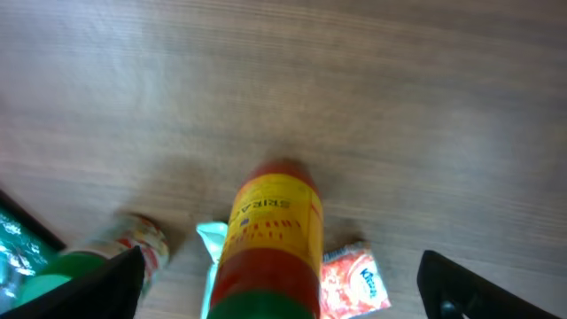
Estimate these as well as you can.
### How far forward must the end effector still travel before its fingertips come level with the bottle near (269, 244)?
26 millimetres along the approach axis.

